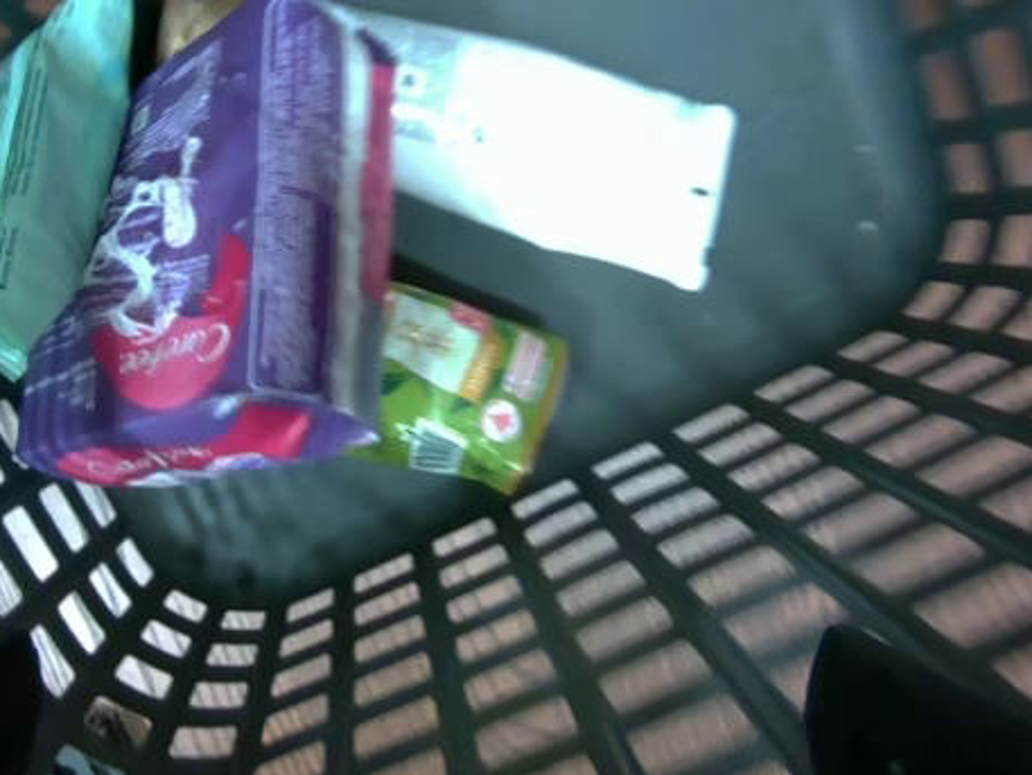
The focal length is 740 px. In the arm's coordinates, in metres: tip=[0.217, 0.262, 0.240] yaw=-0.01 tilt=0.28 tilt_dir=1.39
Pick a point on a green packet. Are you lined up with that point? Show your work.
Green packet: pixel (477, 369)
Where the gripper would land: (385, 414)
Offset right in the picture ≈ 0.033 m
Offset up in the picture ≈ 0.017 m
Picture right, in the arm's axes = (cos(yaw), sin(yaw)) = (cos(-0.01), sin(-0.01)) = (1.000, -0.010)
Picture up, in the arm's axes = (-sin(yaw), cos(yaw)) = (0.010, 1.000)
Move = offset right × picture right + offset up × picture up = 0.033 × (1.000, -0.010) + 0.017 × (0.010, 1.000) = (0.033, 0.017) m
Goal = tip + move = (0.217, 0.262) + (0.033, 0.017) = (0.250, 0.279) m
Distance to move = √(0.033² + 0.017²) = 0.037 m
Lined up (within 0.02 m)? 0.037 ≥ 0.02, so no
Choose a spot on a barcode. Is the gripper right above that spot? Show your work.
Barcode: pixel (436, 448)
Where the gripper would land: (385, 414)
Offset right in the picture ≈ 0.019 m
Offset up in the picture ≈ -0.014 m
Picture right, in the arm's axes = (cos(yaw), sin(yaw)) = (cos(-0.01), sin(-0.01)) = (1.000, -0.010)
Picture up, in the arm's axes = (-sin(yaw), cos(yaw)) = (0.010, 1.000)
Move = offset right × picture right + offset up × picture up = 0.019 × (1.000, -0.010) + (-0.014) × (0.010, 1.000) = (0.019, -0.014) m
Goal = tip + move = (0.217, 0.262) + (0.019, -0.014) = (0.236, 0.248) m
Distance to move = √(0.019² + (-0.014)²) = 0.024 m
Lined up (within 0.02 m)? 0.024 ≥ 0.02, so no
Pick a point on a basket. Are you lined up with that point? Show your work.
Basket: pixel (531, 654)
Where the gripper would land: (385, 414)
Offset right in the picture ≈ 0.045 m
Offset up in the picture ≈ -0.065 m
Picture right, in the arm's axes = (cos(yaw), sin(yaw)) = (cos(-0.01), sin(-0.01)) = (1.000, -0.010)
Picture up, in the arm's axes = (-sin(yaw), cos(yaw)) = (0.010, 1.000)
Move = offset right × picture right + offset up × picture up = 0.045 × (1.000, -0.010) + (-0.065) × (0.010, 1.000) = (0.044, -0.065) m
Goal = tip + move = (0.217, 0.262) + (0.044, -0.065) = (0.261, 0.197) m
Distance to move = √(0.044² + (-0.065)²) = 0.078 m
Lined up (within 0.02 m)? 0.078 ≥ 0.02, so no
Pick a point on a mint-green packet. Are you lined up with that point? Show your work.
Mint-green packet: pixel (14, 251)
Where the gripper would land: (385, 414)
Offset right in the picture ≈ -0.101 m
Offset up in the picture ≈ 0.056 m
Picture right, in the arm's axes = (cos(yaw), sin(yaw)) = (cos(-0.01), sin(-0.01)) = (1.000, -0.010)
Picture up, in the arm's axes = (-sin(yaw), cos(yaw)) = (0.010, 1.000)
Move = offset right × picture right + offset up × picture up = -0.101 × (1.000, -0.010) + 0.056 × (0.010, 1.000) = (-0.100, 0.057) m
Goal = tip + move = (0.217, 0.262) + (-0.100, 0.057) = (0.117, 0.319) m
Distance to move = √((-0.100)² + 0.057²) = 0.115 m
Lined up (within 0.02 m)? 0.115 ≥ 0.02, so no
